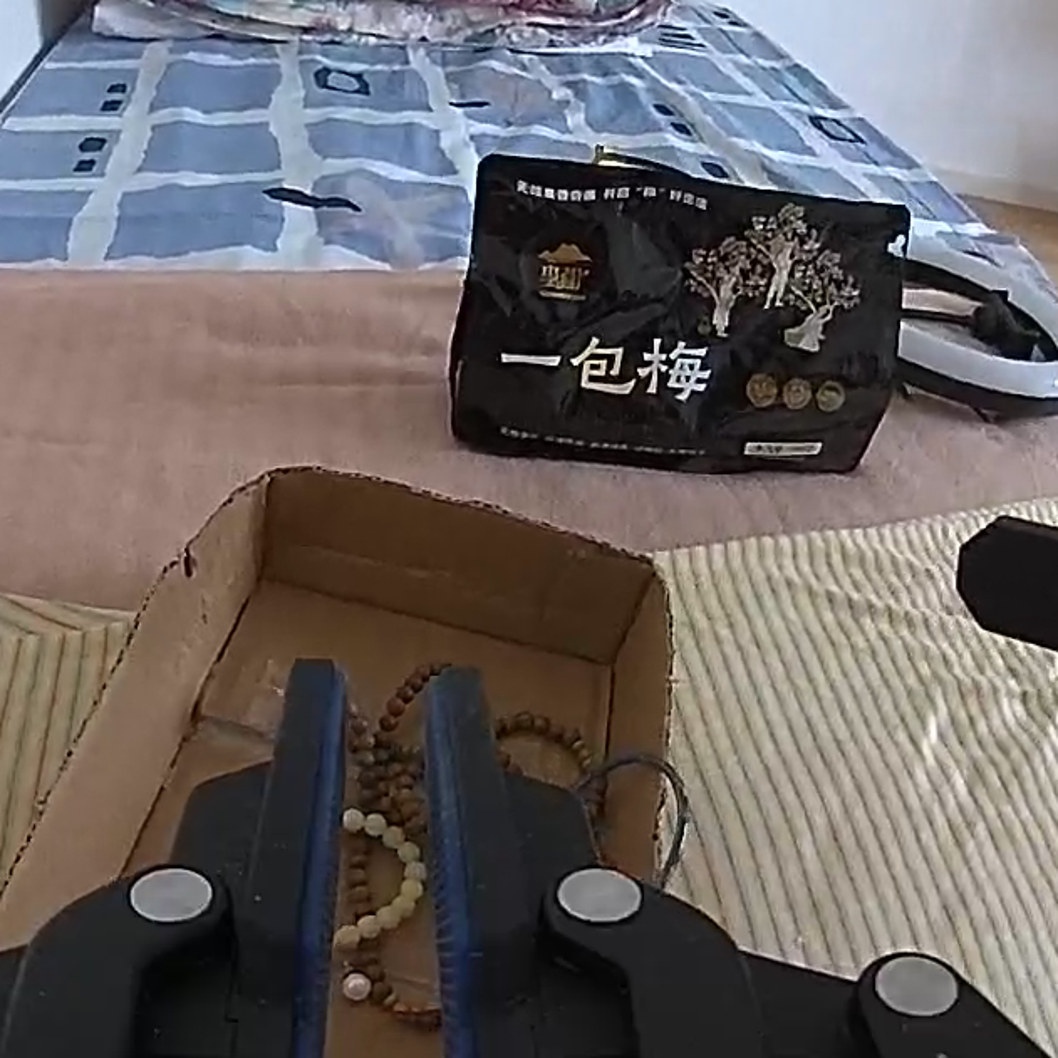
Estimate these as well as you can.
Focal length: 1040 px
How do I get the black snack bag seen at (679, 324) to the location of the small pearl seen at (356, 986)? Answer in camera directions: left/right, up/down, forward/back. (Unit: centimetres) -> left 16.0, down 23.0, back 21.7
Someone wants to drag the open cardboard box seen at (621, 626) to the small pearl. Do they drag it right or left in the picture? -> left
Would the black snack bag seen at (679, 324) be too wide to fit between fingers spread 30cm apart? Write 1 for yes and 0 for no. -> 0
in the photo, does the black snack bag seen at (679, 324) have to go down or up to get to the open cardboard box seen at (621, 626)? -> down
